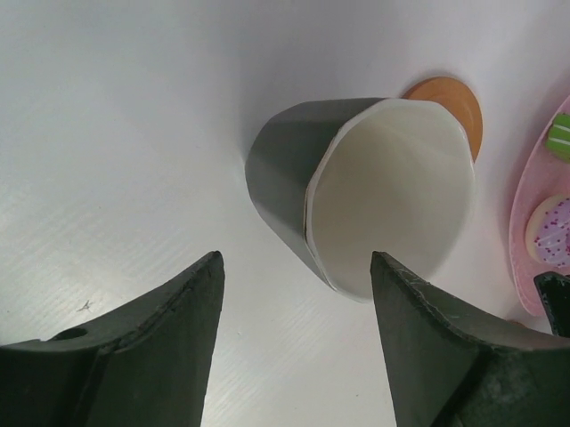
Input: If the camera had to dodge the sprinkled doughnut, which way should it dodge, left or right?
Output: Left
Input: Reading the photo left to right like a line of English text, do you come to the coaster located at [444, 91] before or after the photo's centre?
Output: After
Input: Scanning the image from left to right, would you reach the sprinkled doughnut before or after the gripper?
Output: After
